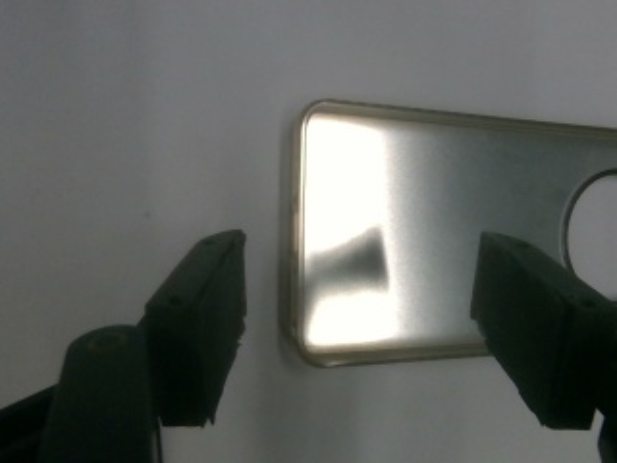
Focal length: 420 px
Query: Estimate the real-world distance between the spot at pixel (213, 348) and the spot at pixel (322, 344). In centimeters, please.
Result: approximately 6.8 cm
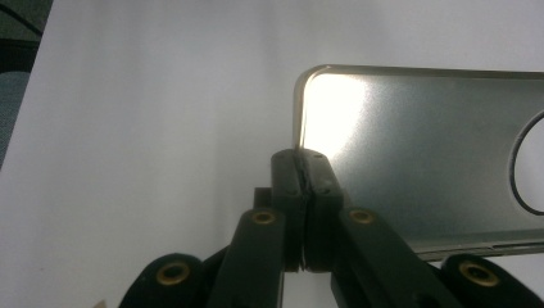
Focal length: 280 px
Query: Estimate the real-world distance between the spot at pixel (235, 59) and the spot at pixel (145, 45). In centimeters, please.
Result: approximately 6.1 cm
